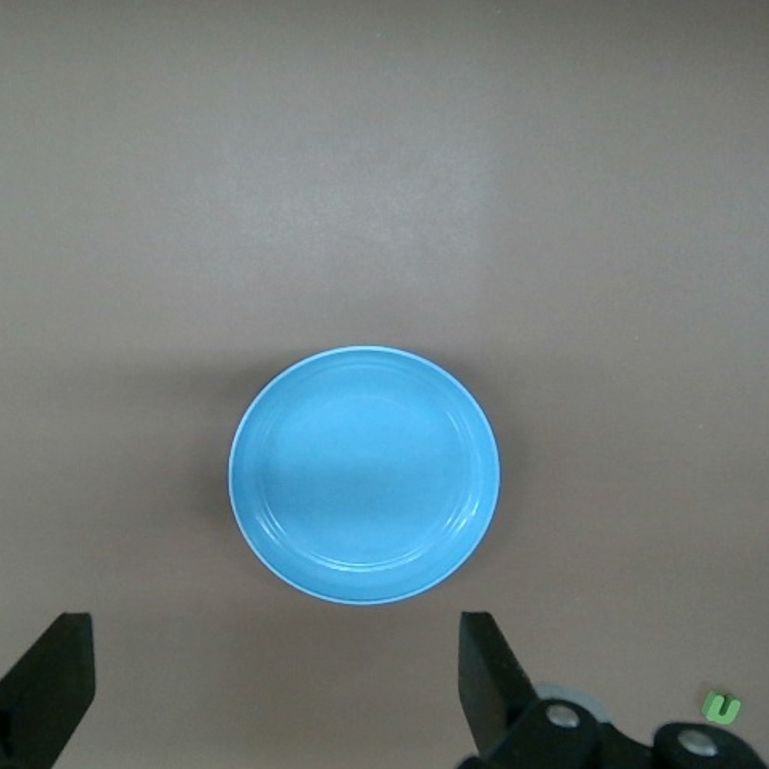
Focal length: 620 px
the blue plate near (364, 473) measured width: 197 mm.
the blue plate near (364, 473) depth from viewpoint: 473 mm.
